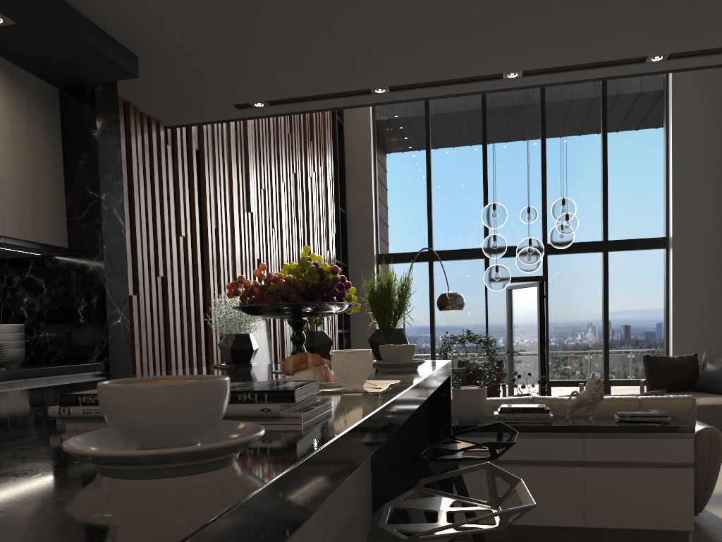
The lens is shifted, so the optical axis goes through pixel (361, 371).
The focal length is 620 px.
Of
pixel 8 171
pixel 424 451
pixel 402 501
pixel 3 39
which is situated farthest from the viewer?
pixel 8 171

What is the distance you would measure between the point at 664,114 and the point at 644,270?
7.27 feet

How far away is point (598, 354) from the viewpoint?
9.28 metres

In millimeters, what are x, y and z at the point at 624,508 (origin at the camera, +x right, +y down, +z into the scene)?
(1486, 772, 3481)

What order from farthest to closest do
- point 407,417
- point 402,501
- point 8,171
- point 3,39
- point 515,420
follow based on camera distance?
point 515,420 → point 8,171 → point 3,39 → point 402,501 → point 407,417

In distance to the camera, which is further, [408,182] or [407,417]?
[408,182]

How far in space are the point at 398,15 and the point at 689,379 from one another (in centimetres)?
664

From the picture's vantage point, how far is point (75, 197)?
3152mm

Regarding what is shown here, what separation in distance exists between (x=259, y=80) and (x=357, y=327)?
255 inches

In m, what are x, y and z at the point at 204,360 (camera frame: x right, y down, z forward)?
(-1.13, -0.08, 4.45)

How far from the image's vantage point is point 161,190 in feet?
12.9

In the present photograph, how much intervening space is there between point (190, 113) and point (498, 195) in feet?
21.5

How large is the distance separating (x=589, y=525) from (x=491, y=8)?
8.85 ft

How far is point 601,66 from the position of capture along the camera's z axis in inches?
131

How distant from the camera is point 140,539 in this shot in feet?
1.02

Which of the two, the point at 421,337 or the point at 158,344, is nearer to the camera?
the point at 158,344

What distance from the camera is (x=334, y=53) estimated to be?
307 centimetres

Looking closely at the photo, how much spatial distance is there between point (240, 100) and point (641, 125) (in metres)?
7.42

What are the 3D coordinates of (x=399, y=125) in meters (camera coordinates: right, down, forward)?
(0.60, -3.86, 9.68)

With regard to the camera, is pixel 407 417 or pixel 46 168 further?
pixel 46 168

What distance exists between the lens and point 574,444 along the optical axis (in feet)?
11.5

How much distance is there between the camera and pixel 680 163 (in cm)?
863

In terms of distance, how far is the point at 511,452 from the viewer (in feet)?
11.8
